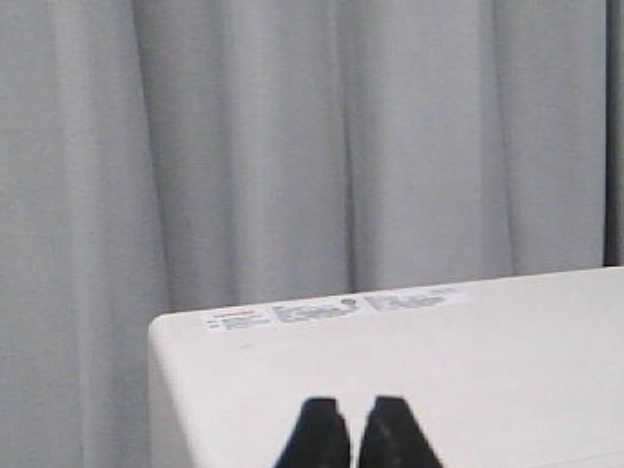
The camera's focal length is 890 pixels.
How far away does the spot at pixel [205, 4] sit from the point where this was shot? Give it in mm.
about 616 mm
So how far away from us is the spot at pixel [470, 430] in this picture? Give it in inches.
about 14.1 in
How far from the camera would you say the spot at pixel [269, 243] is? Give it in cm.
about 65.5 cm
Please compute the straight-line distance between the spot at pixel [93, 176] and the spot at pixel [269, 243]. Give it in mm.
about 138 mm
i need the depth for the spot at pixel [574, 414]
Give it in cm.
about 37.2 cm
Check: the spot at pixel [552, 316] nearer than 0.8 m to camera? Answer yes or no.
yes
